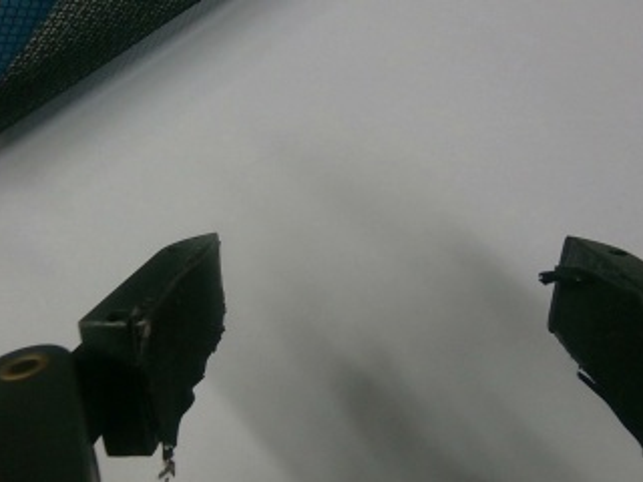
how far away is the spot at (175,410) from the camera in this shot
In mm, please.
76 mm.
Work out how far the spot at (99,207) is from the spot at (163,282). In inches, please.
Just about 5.4 in.
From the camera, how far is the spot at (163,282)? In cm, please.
Roughly 7.7 cm from the viewpoint.
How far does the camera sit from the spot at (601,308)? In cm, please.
Roughly 7.9 cm.
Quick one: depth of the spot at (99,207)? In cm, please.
Around 19.4 cm.
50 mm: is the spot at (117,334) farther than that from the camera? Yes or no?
Yes
